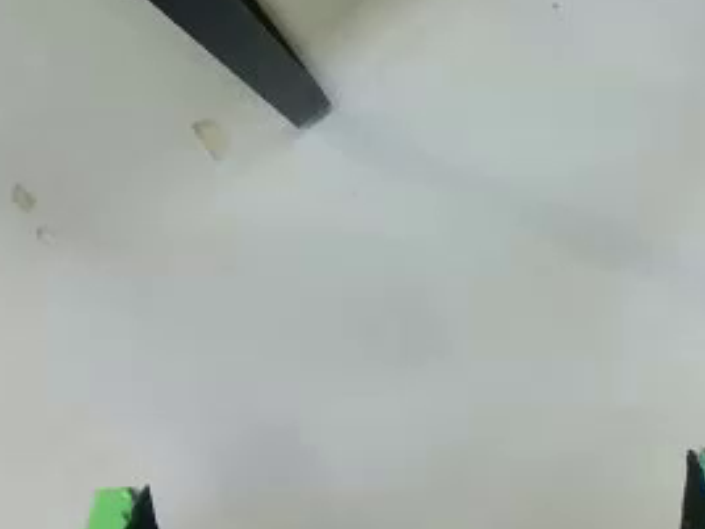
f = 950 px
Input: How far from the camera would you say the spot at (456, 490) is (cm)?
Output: 24 cm
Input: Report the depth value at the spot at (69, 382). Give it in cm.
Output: 26 cm
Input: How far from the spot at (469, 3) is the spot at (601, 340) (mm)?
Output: 95 mm
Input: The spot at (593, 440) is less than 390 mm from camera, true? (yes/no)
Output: Yes
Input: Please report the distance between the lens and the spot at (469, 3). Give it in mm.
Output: 247 mm
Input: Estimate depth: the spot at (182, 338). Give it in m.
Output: 0.26 m
